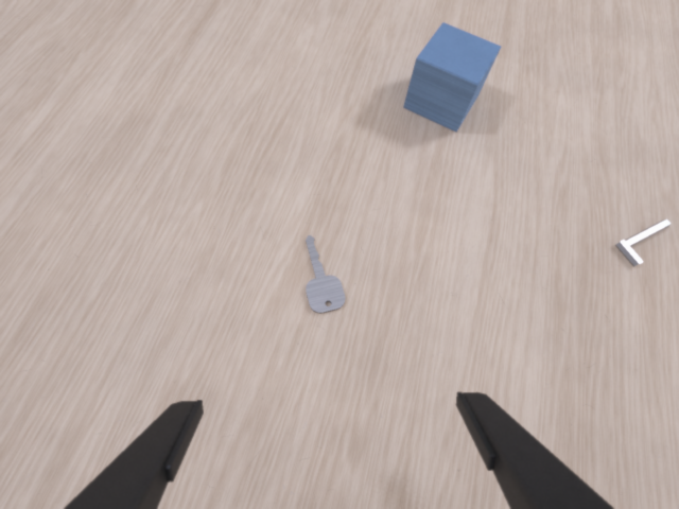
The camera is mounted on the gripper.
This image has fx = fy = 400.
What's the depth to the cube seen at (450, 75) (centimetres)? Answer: Approximately 28.9cm.
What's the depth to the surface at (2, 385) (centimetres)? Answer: Approximately 22.7cm.
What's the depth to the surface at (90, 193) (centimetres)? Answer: Approximately 28.4cm.
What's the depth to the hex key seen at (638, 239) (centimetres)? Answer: Approximately 28.6cm.
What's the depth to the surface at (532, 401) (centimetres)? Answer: Approximately 24.0cm.
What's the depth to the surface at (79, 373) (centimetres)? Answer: Approximately 23.2cm.
